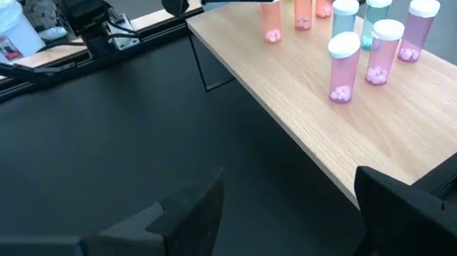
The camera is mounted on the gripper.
[request] The distance from the gripper fingertips to the pink medicine bottle at [305, 19] is what?
[reply] 12.2 inches
